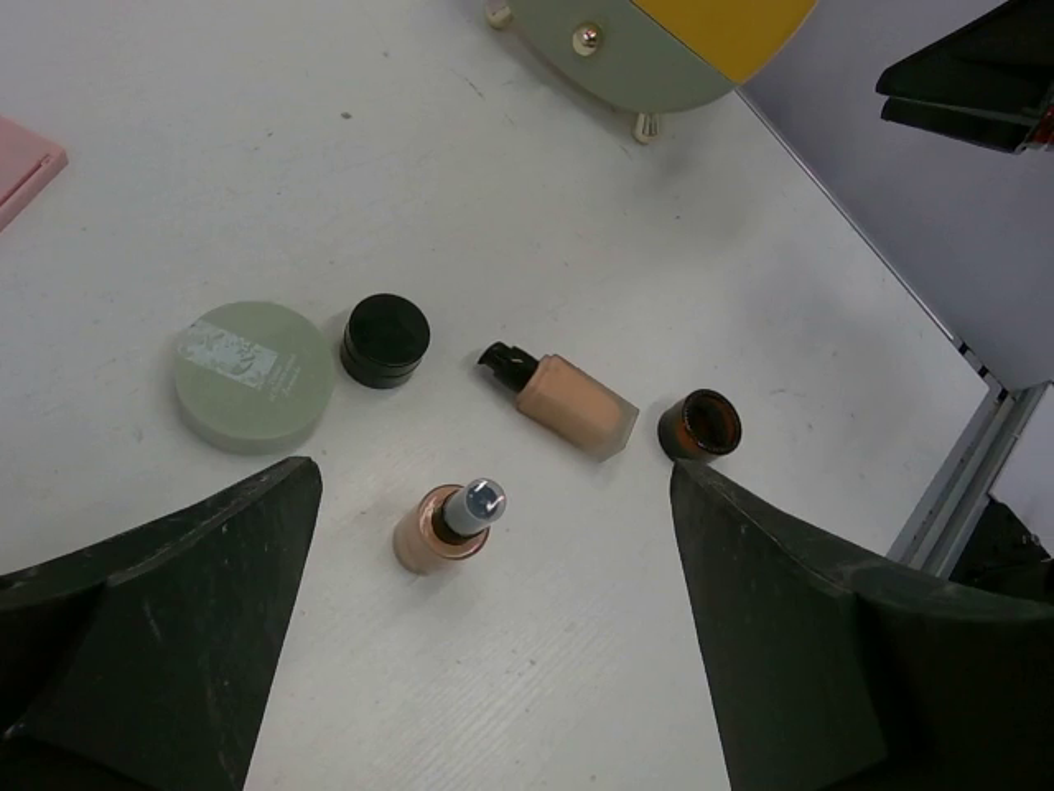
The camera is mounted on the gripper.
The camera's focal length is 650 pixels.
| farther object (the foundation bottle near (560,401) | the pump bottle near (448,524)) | the foundation bottle |
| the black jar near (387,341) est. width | 1.7 in |
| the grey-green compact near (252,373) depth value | 12.6 in |
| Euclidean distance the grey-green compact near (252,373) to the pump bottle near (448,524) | 4.9 in |
